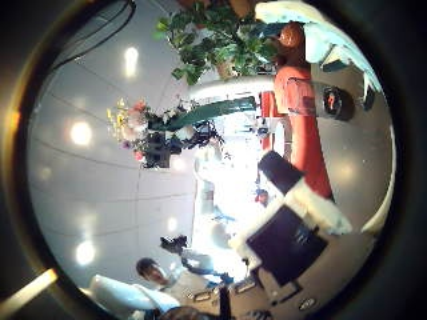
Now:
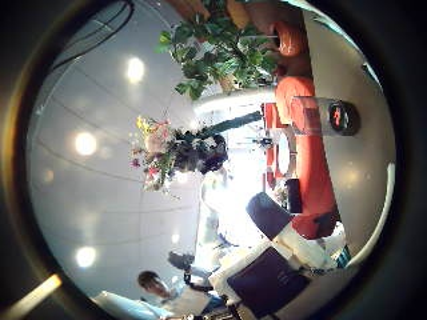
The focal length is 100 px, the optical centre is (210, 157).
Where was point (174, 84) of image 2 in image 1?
[171, 70]
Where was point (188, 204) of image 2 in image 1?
[184, 191]
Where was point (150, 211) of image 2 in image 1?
[146, 198]
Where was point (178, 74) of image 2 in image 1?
[176, 62]
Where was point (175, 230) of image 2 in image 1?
[171, 217]
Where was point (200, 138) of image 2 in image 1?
moved
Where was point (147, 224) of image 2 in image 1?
[144, 212]
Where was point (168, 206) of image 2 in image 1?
[164, 193]
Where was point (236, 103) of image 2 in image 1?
[234, 90]
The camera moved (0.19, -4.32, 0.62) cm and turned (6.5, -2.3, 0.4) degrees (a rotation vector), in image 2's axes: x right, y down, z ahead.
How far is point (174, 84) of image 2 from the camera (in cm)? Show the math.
Match in image 1: (171, 70)
Lens distortion: too large to triangulate
Depth by eye ~ 214.6 cm
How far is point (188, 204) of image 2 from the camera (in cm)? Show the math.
Match in image 1: (184, 191)
Lens distortion: small
With the camera's turn undone = (184, 191) rotated by (-6.5, 2.3, -0.4) degrees = (187, 204)
Parallax in x = 187 - 188 = -1 px, too small to triangulate
Depth by eye ~ 260.5 cm
